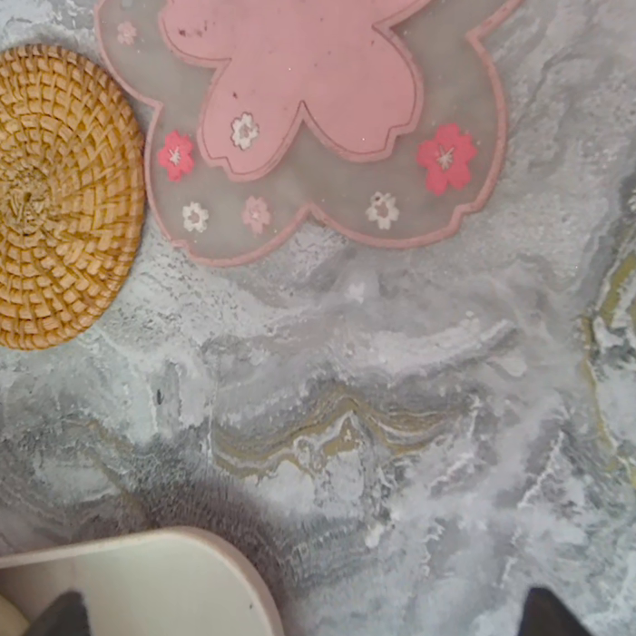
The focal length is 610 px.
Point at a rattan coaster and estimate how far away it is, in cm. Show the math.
Location: (34, 196)
Edges: (34, 43), (34, 350)
Apparent size = 350 − 43 = 307 px
Real size ≈ 10.8 cm
Depth = focal length × real size ÷ apparent size = 610 × 10.8 ÷ 307 = 21.5 cm
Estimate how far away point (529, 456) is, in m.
0.17
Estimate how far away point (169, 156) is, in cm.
21.2
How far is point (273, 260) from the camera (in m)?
0.20
